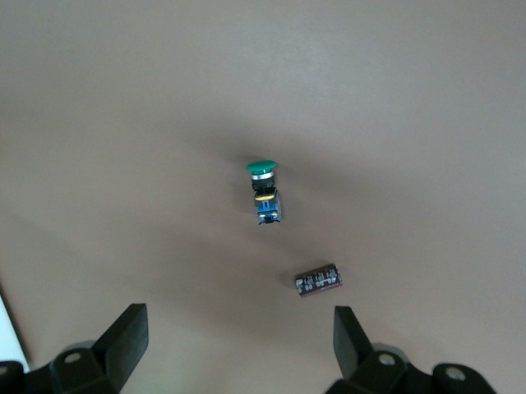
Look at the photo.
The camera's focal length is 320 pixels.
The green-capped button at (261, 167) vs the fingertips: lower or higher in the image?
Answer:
higher
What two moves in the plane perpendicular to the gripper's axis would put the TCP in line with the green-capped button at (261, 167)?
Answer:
right: 0.9 centimetres, up: 7.0 centimetres
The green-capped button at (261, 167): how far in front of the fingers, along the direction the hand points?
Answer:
24.2 centimetres
